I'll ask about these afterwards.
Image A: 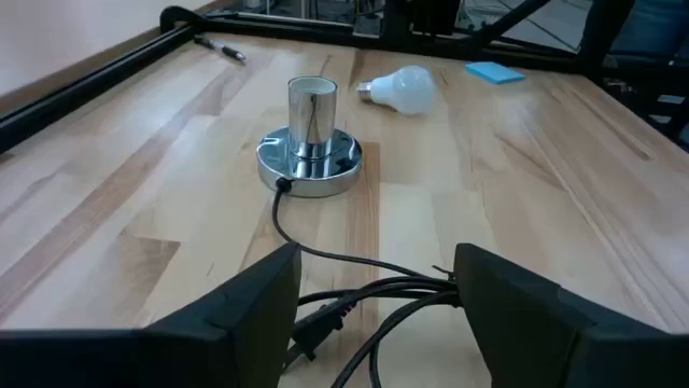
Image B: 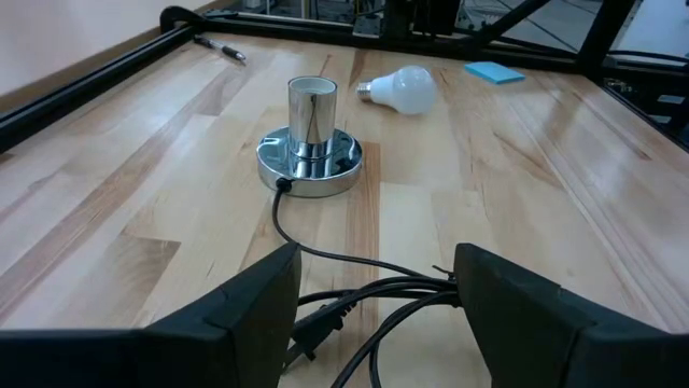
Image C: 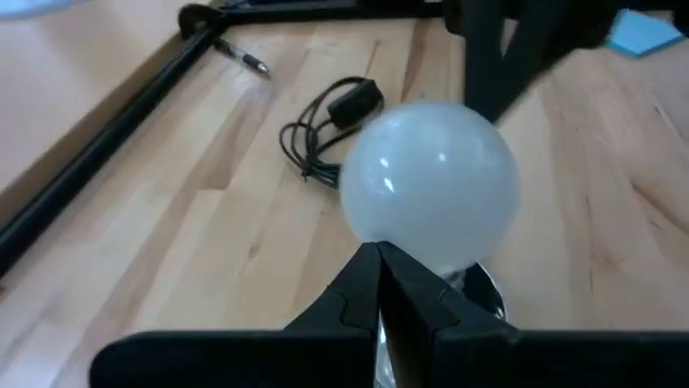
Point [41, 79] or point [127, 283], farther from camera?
Point [41, 79] is deeper.

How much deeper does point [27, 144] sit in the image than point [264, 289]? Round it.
It's 6 in farther away.

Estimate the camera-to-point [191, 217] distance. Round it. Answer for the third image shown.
It's 11 in away.

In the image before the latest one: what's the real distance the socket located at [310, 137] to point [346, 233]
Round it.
About 3 in apart.

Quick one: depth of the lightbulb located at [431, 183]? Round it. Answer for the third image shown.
4 in or so.

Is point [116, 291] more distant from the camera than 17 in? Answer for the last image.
no

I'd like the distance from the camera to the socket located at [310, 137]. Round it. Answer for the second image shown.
I'd say 11 in.

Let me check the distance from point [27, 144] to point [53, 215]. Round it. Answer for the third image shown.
Estimated: 6 in.

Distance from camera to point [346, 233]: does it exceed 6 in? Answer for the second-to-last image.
yes

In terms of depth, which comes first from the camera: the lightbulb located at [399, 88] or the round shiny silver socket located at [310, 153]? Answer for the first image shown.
It looks like the round shiny silver socket is nearer.

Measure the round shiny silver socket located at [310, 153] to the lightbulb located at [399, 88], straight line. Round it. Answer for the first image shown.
It's about 7 in.

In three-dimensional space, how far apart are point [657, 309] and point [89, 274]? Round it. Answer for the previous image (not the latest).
Around 15 in, point to point.

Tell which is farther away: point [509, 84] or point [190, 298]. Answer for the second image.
The more distant is point [509, 84].

